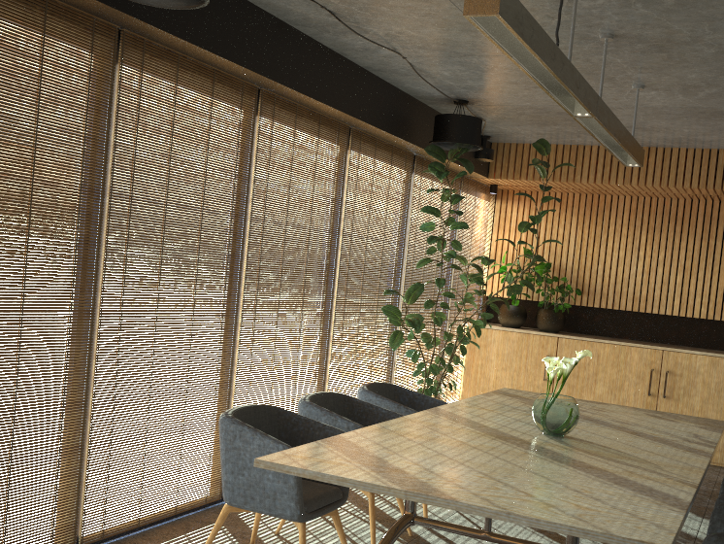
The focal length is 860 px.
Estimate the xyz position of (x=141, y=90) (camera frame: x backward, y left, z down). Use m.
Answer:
(-5.22, 1.31, -1.08)

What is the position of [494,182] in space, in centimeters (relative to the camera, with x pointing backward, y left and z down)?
(-1068, -164, -111)

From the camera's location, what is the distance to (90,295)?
4.98m

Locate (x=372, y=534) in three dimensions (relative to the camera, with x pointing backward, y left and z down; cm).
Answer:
(-546, -7, 169)

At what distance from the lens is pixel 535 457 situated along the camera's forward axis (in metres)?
4.51

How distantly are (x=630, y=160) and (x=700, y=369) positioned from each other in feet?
13.0

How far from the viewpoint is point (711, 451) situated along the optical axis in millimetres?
5199

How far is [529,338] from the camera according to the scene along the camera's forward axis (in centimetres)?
1061

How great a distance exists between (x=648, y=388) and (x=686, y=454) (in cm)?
515

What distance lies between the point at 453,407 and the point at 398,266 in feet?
10.5

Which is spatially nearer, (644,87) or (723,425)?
(723,425)

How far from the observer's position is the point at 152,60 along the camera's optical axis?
209 inches

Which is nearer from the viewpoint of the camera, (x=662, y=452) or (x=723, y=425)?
(x=662, y=452)

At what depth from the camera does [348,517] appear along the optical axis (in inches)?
248

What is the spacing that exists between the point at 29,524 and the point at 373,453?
199 cm

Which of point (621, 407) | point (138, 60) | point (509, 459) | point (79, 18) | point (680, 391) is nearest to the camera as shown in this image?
point (509, 459)

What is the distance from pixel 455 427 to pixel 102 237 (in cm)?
237

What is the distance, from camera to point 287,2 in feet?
18.6

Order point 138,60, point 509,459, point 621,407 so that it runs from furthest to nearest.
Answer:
point 621,407, point 138,60, point 509,459

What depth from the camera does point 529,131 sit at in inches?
370

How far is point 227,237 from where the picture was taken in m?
6.13

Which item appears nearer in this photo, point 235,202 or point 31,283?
point 31,283

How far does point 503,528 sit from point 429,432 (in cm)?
185
